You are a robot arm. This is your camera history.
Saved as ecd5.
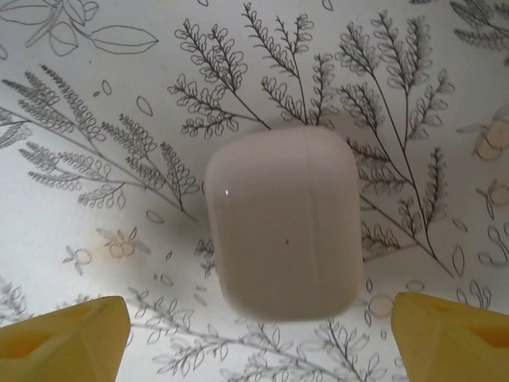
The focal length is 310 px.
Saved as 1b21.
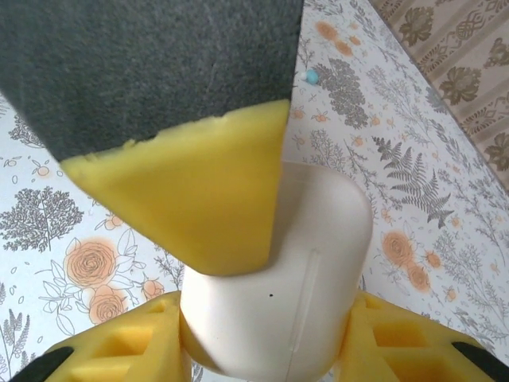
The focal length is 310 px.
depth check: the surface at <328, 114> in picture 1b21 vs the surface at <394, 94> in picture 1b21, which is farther The farther one is the surface at <394, 94> in picture 1b21.
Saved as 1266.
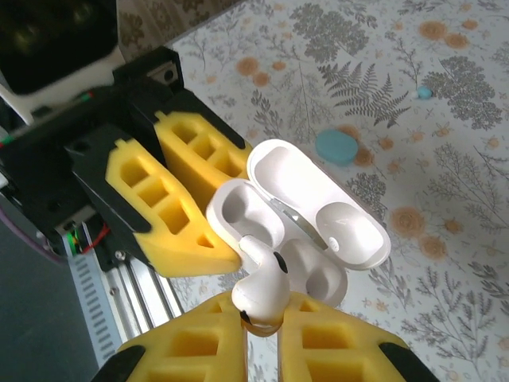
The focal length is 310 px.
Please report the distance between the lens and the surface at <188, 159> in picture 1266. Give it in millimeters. The depth is 128 millimeters.
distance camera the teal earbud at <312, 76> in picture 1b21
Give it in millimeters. Maybe 444 millimeters.
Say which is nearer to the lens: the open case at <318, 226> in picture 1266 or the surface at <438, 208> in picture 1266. The open case at <318, 226> in picture 1266 is nearer.
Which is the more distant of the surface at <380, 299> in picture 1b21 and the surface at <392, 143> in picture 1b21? The surface at <392, 143> in picture 1b21 is deeper.
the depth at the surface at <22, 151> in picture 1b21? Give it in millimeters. Around 286 millimeters.
